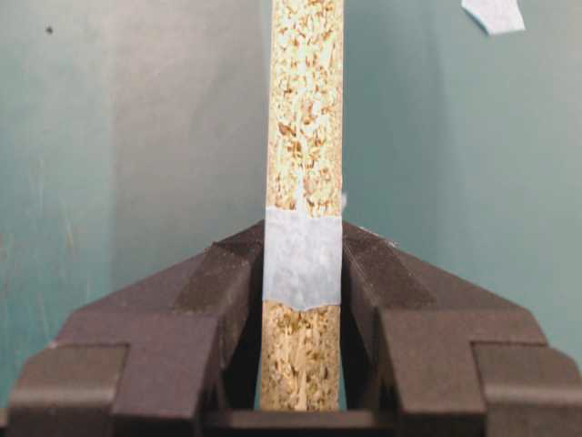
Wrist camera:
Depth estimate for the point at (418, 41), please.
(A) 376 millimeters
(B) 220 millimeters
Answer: B
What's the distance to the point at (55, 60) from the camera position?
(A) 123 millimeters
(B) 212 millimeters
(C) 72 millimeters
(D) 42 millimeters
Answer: B
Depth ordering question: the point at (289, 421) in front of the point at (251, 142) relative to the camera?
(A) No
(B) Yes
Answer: B
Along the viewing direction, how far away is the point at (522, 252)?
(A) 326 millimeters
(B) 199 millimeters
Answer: B
